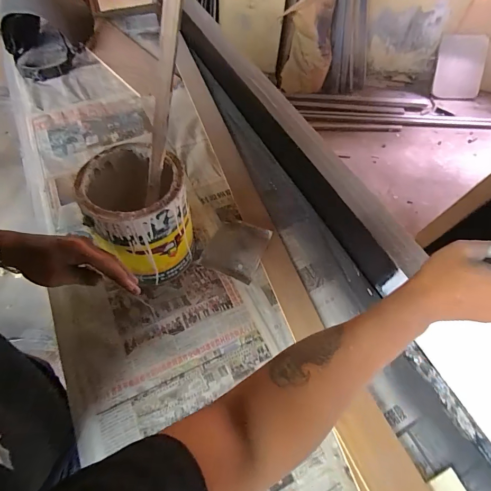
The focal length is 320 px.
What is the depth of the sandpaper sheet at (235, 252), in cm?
66.8
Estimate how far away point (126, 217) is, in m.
0.50
